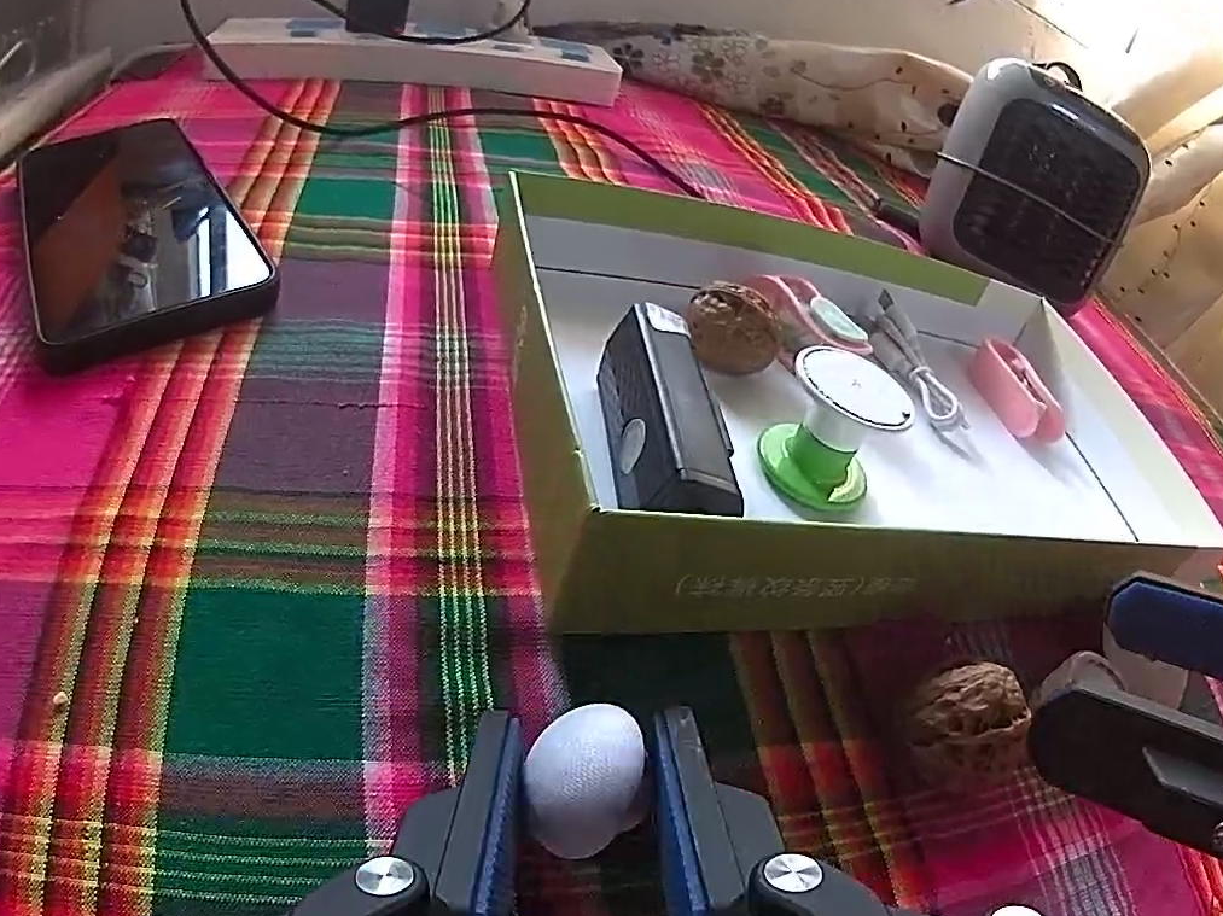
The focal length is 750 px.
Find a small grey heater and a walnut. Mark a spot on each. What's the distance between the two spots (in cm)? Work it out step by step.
Small grey heater: at (1035, 194), depth ~ 31.0 cm
Walnut: at (733, 325), depth ~ 20.6 cm
Difference in the image plane ~ 23.2 cm
Depth difference = 31.0 - 20.6 = 10.4 cm
Total distance = sqrt(difference in the image plane**2 + depth difference**2) = sqrt(23.2**2 + 10.4**2) = 25.4 cm
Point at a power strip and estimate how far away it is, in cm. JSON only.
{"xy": [263, 47], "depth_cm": 32.7}
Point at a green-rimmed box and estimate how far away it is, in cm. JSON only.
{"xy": [1101, 500], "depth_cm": 24.0}
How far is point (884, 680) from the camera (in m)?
0.160
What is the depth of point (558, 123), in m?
0.353
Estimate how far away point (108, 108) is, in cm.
28.9
